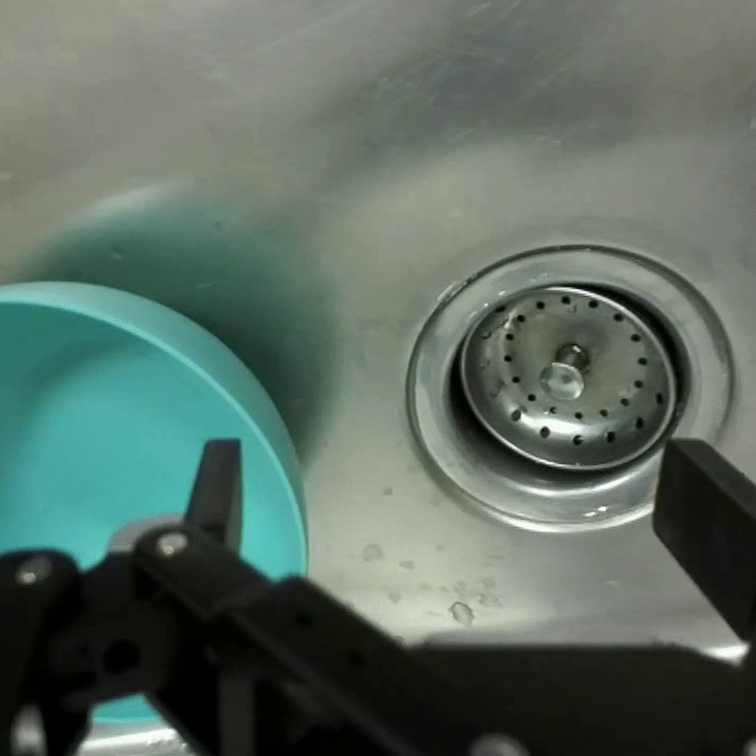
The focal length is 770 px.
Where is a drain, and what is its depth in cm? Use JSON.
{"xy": [564, 358], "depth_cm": 29.4}
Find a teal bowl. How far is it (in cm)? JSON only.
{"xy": [27, 407], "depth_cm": 31.3}
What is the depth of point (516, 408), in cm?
30.8
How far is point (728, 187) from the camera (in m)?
0.246
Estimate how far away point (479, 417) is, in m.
0.312
